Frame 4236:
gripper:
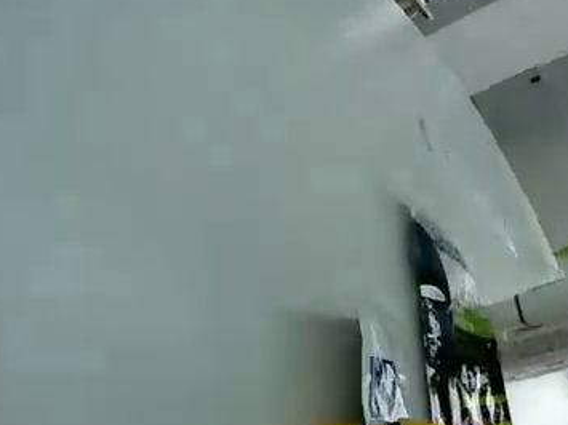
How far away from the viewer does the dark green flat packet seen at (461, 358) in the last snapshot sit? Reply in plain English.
About 0.168 m.
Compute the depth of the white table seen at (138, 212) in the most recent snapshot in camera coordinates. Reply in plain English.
Somewhere near 0.096 m.
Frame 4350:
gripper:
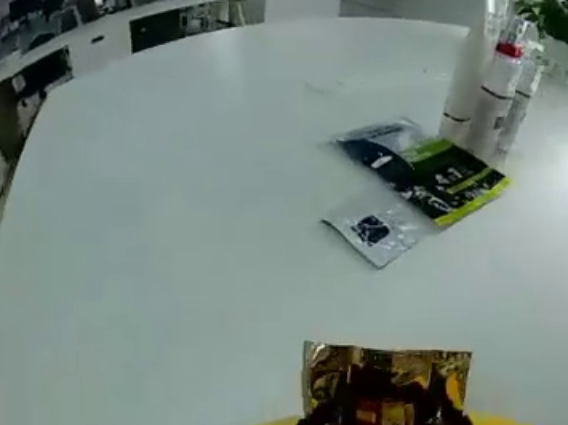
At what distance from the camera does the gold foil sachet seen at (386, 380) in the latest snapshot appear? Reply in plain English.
Roughly 0.100 m.
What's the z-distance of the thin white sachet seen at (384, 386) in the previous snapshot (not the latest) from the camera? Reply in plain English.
That's 0.111 m.
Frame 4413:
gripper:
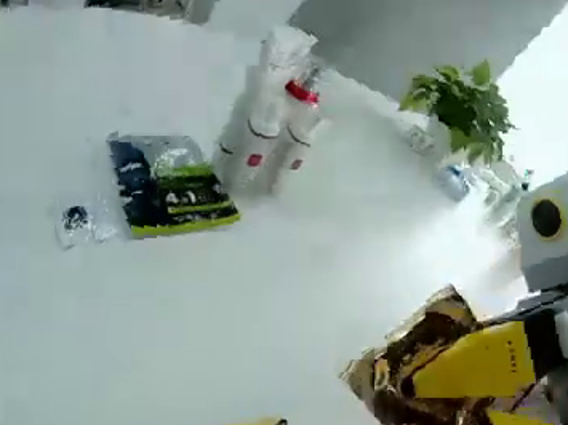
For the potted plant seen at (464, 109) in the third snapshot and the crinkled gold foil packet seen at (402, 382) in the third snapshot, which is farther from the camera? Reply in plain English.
The potted plant is deeper.
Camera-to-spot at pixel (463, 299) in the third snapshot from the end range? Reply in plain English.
Looks like 0.209 m.
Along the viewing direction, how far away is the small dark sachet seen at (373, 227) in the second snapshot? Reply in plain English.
Estimated at 0.249 m.
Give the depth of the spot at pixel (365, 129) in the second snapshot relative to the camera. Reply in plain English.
Its depth is about 0.359 m.
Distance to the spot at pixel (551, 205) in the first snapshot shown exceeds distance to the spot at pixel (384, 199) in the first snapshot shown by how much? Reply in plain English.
1.795 m more distance.
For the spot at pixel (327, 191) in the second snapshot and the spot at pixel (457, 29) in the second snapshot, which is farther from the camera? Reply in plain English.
The spot at pixel (457, 29) in the second snapshot is farther.
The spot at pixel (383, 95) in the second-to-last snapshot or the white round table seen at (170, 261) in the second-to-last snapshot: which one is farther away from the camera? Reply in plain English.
The spot at pixel (383, 95) in the second-to-last snapshot is the farther one.
